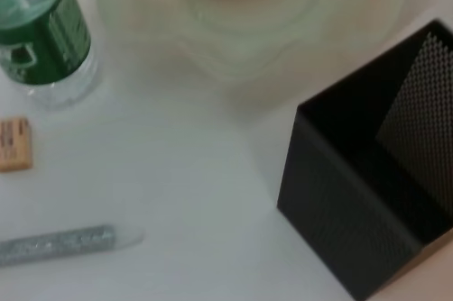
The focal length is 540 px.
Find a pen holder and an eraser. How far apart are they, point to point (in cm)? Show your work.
Pen holder: at (365, 196), depth ≈ 20.4 cm
Eraser: at (11, 132), depth ≈ 33.9 cm
Difference in the image plane ≈ 17.6 cm
Depth difference = 33.9 - 20.4 = 13.5 cm
Straight-line distance = √(difference in the image plane² + depth difference²) = √(17.6² + 13.5²) = 22.2 cm
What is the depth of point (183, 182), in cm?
32.7
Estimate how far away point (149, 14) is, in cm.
34.1
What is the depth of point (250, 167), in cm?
32.6
